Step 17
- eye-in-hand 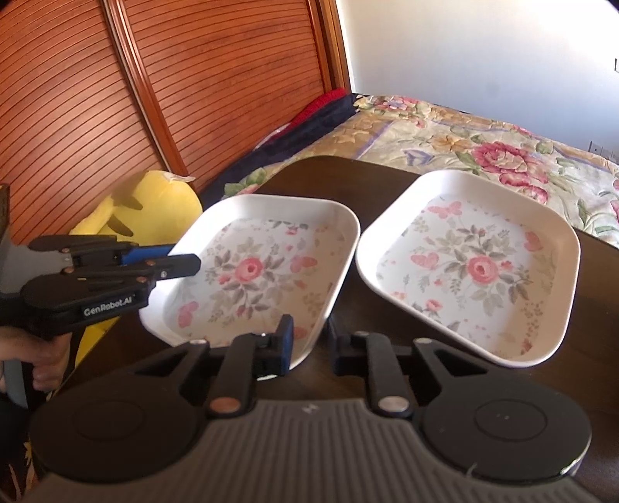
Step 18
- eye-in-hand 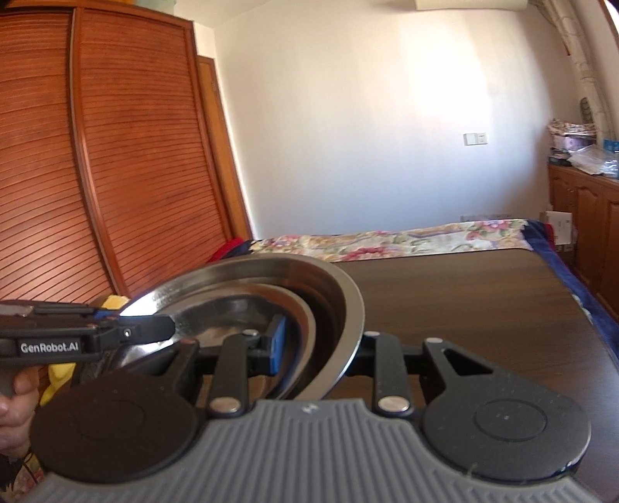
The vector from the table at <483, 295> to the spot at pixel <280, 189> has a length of 211 cm.
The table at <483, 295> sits 28 cm from the camera.
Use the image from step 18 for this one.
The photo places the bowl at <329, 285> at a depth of 15 cm.
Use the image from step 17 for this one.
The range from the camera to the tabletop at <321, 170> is 28 cm.
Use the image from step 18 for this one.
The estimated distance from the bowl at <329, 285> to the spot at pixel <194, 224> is 119 cm.
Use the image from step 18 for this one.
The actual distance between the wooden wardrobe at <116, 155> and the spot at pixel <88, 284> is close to 47 cm.
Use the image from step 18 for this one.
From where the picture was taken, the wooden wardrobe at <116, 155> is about 81 cm away.
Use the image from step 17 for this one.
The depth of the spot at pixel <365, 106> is 98 cm.
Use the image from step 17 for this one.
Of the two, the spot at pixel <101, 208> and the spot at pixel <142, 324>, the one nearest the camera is the spot at pixel <142, 324>.
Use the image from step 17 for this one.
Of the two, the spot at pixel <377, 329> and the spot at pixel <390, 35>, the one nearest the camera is the spot at pixel <377, 329>.
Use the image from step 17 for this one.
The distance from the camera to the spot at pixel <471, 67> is 121 cm.
